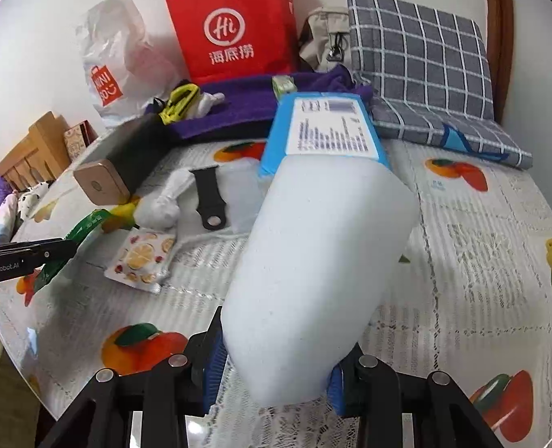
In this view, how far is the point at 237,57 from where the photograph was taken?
419 millimetres

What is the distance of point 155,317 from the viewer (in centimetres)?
15.6

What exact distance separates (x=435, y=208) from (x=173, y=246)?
23.3 centimetres

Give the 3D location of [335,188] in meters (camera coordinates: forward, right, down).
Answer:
(0.074, 0.018, -0.011)

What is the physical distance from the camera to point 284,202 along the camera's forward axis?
8.4 centimetres

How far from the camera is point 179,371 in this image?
0.07m

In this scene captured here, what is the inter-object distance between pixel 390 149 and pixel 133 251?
11.36 inches

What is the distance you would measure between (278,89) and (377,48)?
7.42 inches

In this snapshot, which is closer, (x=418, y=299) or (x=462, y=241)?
(x=418, y=299)

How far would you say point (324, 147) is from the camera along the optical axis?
0.547ft

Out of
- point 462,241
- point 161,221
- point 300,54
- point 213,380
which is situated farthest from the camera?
point 300,54

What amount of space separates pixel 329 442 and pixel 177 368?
9.4 centimetres

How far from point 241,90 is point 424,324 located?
0.48 m

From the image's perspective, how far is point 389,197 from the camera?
7.1 cm

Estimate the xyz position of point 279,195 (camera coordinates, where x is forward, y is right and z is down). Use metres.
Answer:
(0.087, 0.001, -0.010)

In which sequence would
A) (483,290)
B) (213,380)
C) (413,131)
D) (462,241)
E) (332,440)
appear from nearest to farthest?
(213,380), (332,440), (483,290), (462,241), (413,131)

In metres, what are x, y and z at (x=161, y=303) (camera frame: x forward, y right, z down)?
(0.163, -0.084, 0.057)

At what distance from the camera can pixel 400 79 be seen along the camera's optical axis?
0.32 m

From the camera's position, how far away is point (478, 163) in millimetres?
235

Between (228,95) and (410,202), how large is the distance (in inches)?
18.44

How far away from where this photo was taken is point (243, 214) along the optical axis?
21.4cm

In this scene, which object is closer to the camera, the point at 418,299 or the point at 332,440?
the point at 332,440

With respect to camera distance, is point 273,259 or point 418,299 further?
point 418,299
